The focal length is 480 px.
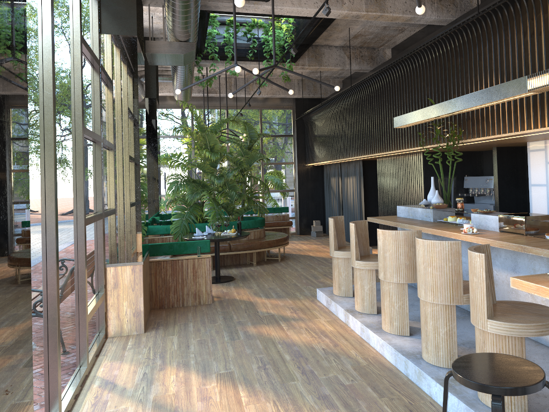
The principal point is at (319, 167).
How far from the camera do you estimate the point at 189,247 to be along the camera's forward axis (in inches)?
250

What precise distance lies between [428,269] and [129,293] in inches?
130

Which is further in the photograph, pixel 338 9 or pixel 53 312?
pixel 338 9

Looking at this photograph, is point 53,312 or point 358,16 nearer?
point 53,312

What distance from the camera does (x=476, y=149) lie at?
8.18 metres

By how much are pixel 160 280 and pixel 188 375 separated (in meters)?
2.41

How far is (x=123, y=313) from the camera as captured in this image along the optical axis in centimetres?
514

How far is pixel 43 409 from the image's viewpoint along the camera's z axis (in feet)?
9.92

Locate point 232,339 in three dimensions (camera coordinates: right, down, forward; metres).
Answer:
(-0.89, 1.76, 4.89)

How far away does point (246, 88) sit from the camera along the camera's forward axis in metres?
13.0

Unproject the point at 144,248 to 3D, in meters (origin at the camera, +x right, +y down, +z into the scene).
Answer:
(-2.04, 0.93, 5.53)

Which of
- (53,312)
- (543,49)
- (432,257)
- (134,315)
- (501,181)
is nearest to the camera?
(53,312)

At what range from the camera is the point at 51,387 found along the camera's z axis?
317 centimetres

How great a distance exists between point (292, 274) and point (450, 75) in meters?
4.14

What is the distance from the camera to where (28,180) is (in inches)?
56.8

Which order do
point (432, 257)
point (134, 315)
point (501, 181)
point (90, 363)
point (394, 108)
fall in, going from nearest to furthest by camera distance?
point (432, 257) < point (90, 363) < point (134, 315) < point (501, 181) < point (394, 108)

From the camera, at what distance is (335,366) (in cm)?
411

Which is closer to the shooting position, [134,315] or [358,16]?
[134,315]

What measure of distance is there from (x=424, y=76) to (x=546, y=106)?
264 centimetres

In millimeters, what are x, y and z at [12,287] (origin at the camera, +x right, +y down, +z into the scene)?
(-832, 324, 1287)

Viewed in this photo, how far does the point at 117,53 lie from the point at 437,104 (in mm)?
3668

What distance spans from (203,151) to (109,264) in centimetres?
465

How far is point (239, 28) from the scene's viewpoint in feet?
30.6
